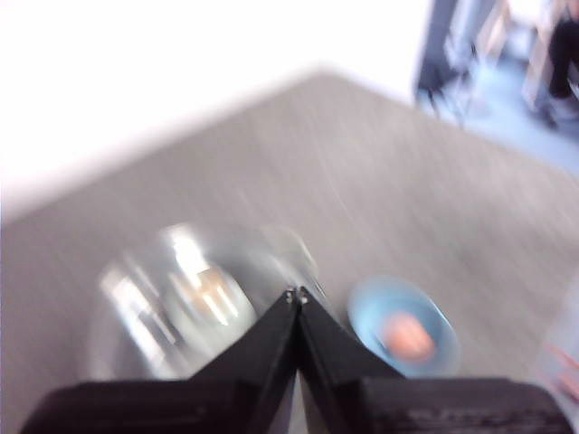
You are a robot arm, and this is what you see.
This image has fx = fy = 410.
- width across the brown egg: 5.2 cm
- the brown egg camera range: 51.7 cm
